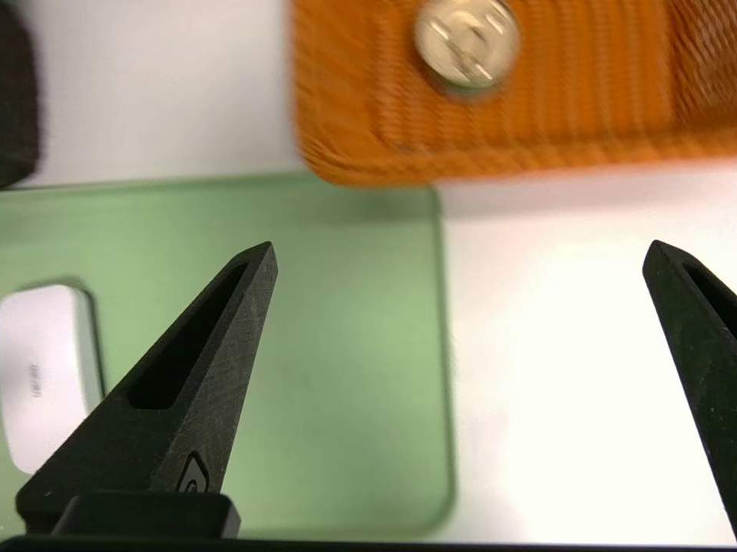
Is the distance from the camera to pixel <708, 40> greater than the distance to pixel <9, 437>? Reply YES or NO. NO
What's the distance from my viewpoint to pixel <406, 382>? Approximately 14.3 in
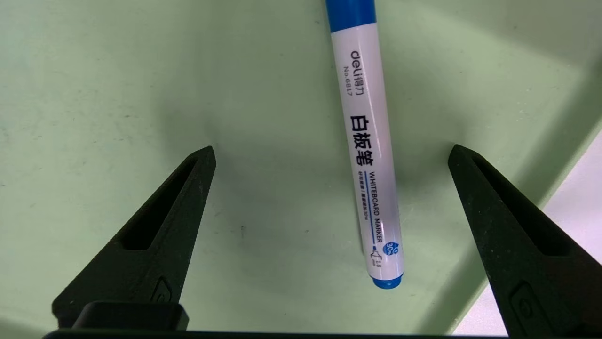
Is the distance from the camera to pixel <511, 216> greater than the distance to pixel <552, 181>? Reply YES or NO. NO
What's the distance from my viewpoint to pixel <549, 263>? Approximately 2.7 in
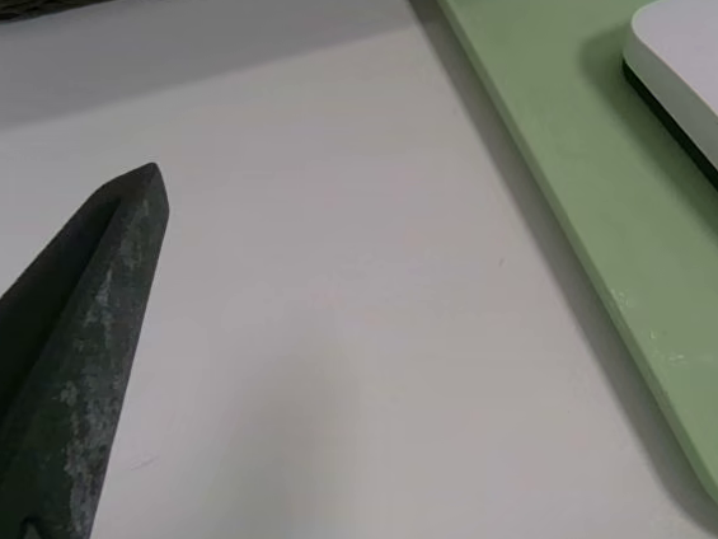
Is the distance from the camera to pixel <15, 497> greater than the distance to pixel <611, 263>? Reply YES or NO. NO
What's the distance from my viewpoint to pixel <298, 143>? Approximately 11.4 in
